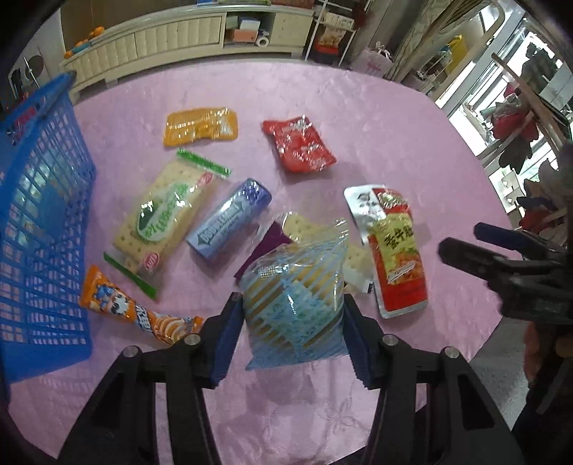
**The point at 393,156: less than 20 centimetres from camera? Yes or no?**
no

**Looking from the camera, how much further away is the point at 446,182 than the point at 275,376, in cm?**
14.3 centimetres

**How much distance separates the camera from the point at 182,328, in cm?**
12.7 centimetres

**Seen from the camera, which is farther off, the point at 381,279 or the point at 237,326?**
the point at 381,279

